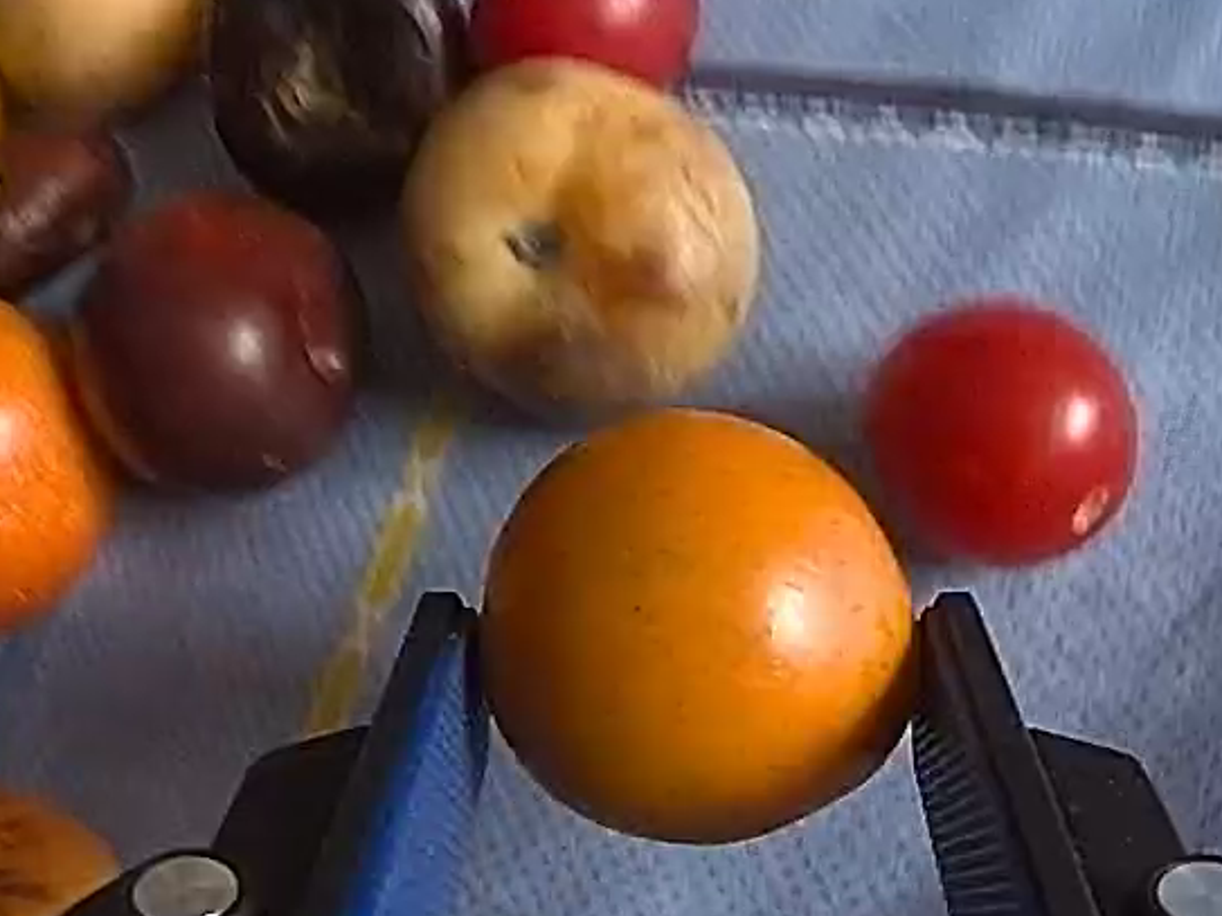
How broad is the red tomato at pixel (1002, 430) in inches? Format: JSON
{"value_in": 1.1}

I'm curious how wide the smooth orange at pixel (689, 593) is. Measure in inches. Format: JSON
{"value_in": 1.4}

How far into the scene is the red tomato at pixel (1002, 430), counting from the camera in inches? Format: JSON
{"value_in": 5.6}

